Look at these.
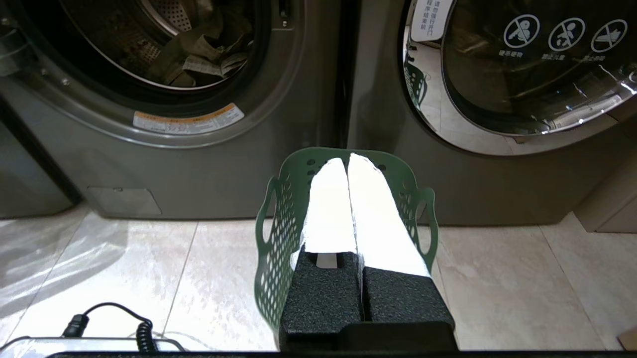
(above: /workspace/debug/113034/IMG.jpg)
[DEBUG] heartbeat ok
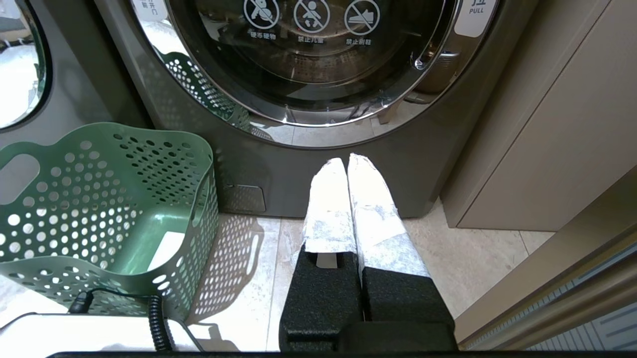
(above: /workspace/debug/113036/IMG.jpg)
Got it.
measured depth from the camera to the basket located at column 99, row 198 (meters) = 0.723
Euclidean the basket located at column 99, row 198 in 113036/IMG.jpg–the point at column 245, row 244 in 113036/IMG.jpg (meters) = 0.347
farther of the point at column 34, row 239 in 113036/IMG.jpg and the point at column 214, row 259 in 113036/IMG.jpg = point at column 214, row 259 in 113036/IMG.jpg
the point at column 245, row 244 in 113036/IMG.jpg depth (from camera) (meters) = 0.843
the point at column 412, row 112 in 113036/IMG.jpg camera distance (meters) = 0.589
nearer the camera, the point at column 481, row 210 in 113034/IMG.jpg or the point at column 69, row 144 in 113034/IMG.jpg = point at column 69, row 144 in 113034/IMG.jpg
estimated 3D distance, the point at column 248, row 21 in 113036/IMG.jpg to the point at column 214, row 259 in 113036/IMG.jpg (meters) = 0.571
